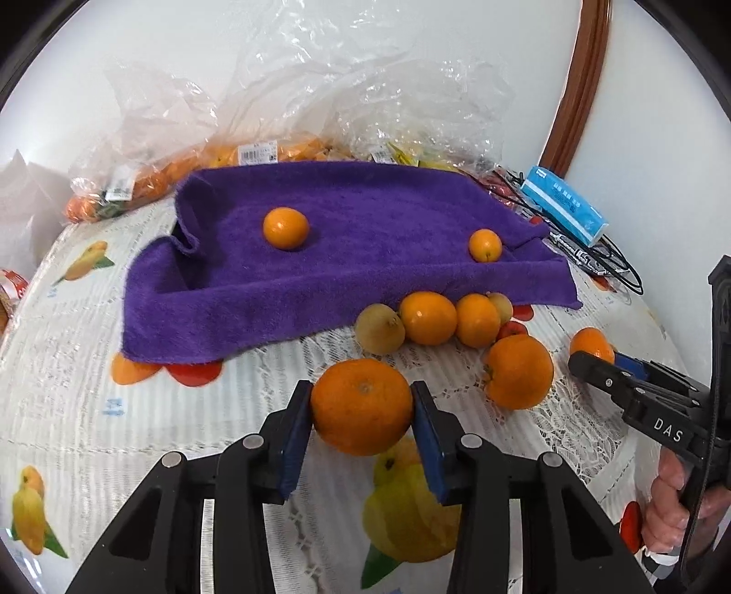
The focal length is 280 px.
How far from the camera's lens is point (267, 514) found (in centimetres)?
9.5

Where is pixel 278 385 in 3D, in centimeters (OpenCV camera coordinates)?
(-4.3, 3.6, 14.0)

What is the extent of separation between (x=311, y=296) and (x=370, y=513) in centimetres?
11.1

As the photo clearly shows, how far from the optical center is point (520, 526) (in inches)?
3.52

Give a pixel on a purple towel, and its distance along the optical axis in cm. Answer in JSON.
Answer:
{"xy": [320, 256], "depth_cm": 21.1}

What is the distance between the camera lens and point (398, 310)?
0.165m

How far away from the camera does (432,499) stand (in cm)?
10.8

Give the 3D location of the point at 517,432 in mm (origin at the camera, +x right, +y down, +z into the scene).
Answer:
(92, 69, 137)

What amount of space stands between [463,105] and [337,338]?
1.031 feet

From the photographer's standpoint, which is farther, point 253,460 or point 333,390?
point 333,390

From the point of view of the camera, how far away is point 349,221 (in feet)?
0.830

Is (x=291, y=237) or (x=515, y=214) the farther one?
(x=515, y=214)

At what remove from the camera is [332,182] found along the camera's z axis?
0.963 ft

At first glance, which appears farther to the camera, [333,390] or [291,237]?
[291,237]

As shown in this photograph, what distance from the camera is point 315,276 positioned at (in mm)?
144

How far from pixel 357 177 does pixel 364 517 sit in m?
0.321

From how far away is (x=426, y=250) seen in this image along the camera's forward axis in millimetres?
240
